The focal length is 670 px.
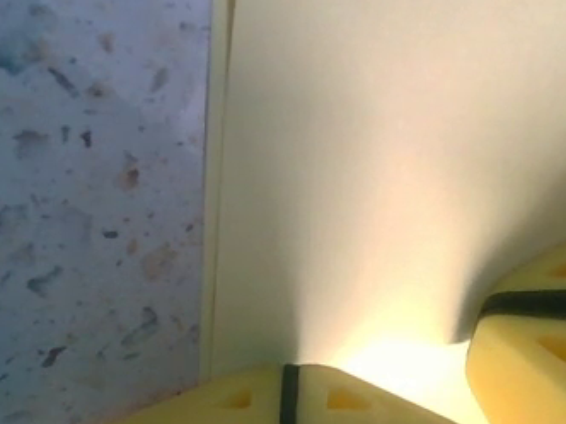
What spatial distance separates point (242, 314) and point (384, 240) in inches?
0.90

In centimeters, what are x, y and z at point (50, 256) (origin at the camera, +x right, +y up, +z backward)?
(-2.2, -0.4, -6.4)

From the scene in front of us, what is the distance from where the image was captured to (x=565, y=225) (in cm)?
12.1

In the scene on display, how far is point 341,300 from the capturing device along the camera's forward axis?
0.309 feet

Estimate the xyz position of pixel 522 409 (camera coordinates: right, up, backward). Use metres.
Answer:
(0.037, -0.030, -0.106)

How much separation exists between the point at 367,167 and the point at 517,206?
0.038m

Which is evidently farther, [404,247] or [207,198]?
[404,247]

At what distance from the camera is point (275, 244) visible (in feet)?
0.265

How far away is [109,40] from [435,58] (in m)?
0.042

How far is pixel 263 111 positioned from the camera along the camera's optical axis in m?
0.070

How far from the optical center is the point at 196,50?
62 millimetres

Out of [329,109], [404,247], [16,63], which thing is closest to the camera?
[16,63]

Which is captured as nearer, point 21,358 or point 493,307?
point 21,358

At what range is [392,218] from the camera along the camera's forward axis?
92mm

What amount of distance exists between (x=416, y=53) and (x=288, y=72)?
0.019 m

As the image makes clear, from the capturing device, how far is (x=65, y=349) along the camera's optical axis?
0.233 ft

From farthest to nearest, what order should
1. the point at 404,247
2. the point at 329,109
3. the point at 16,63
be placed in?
the point at 404,247, the point at 329,109, the point at 16,63

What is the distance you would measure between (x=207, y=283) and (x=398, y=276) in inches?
1.32

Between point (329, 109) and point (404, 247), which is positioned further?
point (404, 247)

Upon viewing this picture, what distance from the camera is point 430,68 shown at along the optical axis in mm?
81

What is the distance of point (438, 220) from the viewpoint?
98 millimetres

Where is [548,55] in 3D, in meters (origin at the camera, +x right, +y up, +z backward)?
(0.038, 0.023, -0.094)

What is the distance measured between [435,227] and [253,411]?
0.039m
